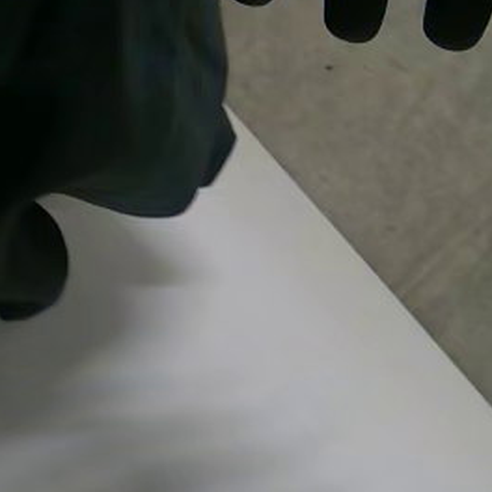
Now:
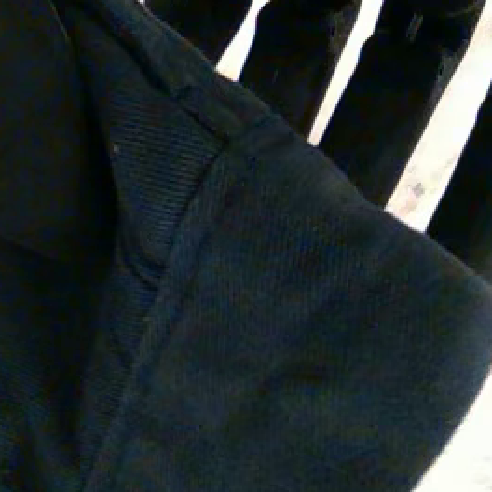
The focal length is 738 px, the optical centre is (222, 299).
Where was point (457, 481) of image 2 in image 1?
out of view
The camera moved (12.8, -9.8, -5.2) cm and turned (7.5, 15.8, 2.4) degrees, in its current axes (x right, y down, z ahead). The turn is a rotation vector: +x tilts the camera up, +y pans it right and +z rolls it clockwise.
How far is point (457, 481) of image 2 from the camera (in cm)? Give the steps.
Same point in image 1: out of view, so can't triangulate
Estimated depth: about 57.5 cm
